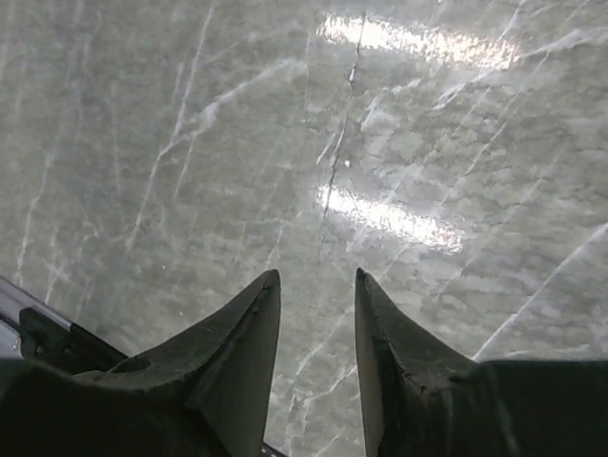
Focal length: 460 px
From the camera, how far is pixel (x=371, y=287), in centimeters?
Somewhere near 12.7 centimeters.

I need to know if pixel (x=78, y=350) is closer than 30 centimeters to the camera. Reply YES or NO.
NO.

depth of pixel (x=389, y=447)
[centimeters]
Looks like 6.9 centimeters.

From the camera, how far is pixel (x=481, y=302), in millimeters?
About 274 millimeters.

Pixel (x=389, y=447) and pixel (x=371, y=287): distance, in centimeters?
Best guess: 6.1 centimeters.

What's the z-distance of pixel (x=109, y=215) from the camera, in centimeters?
Depth: 44.6 centimeters.

